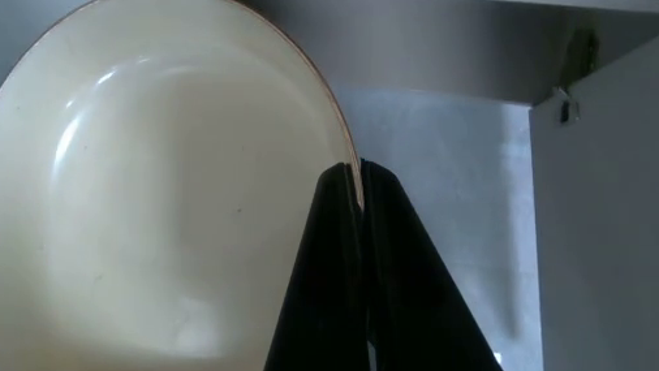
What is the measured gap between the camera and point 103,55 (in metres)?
0.150

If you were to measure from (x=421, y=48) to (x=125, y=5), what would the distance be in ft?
1.555

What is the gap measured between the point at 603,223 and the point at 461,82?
0.266 meters

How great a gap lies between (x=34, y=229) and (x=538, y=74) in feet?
1.774

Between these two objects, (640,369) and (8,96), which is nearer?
(8,96)

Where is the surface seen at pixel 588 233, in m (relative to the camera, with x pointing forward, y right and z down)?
(0.374, 0.228, 0.043)

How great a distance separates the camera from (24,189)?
0.154 metres

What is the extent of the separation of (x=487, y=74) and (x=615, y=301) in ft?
1.024

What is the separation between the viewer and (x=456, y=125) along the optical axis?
663mm

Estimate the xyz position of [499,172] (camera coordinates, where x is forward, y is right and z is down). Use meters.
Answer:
(0.653, 0.261, -0.020)

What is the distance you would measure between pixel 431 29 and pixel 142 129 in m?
0.478

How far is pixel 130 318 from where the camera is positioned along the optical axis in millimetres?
156

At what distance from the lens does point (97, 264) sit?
0.160m

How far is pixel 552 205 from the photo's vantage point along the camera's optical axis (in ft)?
1.443

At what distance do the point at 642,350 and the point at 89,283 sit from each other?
36.2 cm

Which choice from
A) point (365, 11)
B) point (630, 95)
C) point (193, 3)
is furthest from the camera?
point (365, 11)

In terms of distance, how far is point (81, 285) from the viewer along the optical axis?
0.158 meters

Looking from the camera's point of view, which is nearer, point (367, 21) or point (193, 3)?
point (193, 3)

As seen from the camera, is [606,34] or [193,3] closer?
[193,3]

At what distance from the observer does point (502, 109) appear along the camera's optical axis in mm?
657

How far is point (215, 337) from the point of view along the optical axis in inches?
5.97

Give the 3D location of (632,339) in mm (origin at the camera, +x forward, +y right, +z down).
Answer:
(319, 229, 116)

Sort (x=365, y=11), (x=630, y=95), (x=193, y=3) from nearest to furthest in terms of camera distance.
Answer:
1. (x=193, y=3)
2. (x=630, y=95)
3. (x=365, y=11)
